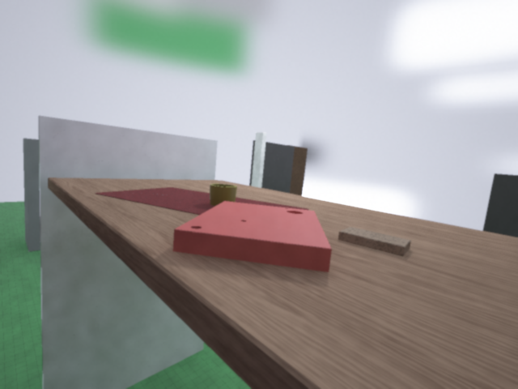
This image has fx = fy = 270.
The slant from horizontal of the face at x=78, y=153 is 90°.
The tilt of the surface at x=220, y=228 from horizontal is 0°.
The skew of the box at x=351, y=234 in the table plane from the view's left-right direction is 38°.
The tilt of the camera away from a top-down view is 83°.
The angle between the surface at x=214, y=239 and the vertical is 0°.
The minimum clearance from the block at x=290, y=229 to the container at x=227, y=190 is 5.7 cm.
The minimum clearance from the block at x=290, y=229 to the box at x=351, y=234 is 2.7 cm.
